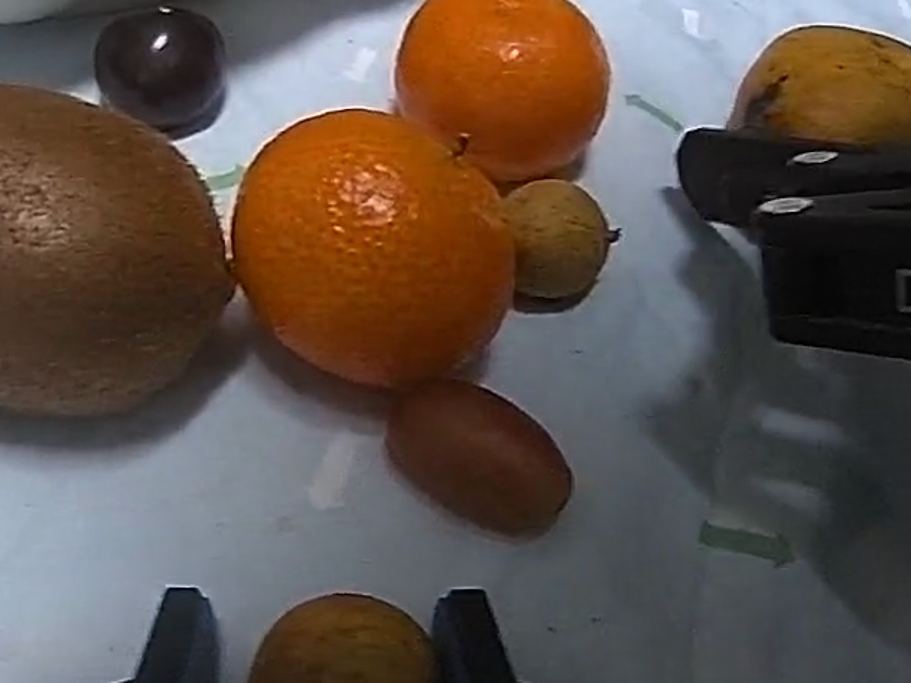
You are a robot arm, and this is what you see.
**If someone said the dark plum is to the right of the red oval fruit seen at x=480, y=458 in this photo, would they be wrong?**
Yes

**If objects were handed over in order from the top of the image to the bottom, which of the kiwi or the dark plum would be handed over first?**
The dark plum

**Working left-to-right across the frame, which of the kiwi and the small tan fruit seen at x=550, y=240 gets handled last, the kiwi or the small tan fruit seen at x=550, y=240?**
The small tan fruit

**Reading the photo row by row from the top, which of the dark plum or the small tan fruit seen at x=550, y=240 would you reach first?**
The dark plum

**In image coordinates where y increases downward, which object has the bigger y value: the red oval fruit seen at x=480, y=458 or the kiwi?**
The red oval fruit

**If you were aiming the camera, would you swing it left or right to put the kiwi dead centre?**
Left

